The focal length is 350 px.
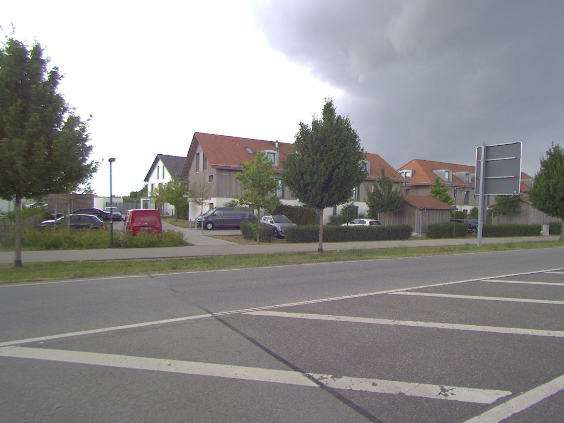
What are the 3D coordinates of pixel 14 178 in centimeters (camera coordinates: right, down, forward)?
(-812, -94, 1072)

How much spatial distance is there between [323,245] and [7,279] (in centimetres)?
1446

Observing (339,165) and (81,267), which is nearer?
(81,267)

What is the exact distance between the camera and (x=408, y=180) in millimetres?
55742

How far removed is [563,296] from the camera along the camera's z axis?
21.8ft

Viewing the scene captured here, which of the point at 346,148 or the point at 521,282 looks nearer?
the point at 521,282

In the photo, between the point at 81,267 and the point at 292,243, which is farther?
the point at 292,243

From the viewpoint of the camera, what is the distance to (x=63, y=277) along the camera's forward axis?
7.58m

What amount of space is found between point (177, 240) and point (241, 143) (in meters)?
24.0

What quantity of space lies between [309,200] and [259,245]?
13.0ft

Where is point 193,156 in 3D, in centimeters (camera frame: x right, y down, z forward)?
(-1074, -643, 4304)

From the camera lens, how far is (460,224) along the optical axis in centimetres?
3152

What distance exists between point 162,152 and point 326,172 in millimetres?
50040

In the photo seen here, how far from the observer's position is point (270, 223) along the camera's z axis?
971 inches

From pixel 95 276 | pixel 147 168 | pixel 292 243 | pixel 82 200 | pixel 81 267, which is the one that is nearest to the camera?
pixel 95 276

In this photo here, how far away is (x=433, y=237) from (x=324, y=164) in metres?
14.7

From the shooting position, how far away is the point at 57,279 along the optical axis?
7349 mm

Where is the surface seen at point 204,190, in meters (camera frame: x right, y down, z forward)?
(-7.40, -1.96, 33.77)

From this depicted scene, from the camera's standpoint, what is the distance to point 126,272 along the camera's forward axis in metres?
8.32

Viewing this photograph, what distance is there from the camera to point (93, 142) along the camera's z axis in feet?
38.0

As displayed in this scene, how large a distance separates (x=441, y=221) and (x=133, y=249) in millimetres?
24720

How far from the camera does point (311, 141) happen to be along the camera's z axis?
16144 millimetres

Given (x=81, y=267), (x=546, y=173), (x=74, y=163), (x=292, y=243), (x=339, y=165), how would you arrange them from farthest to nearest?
1. (x=546, y=173)
2. (x=292, y=243)
3. (x=339, y=165)
4. (x=74, y=163)
5. (x=81, y=267)
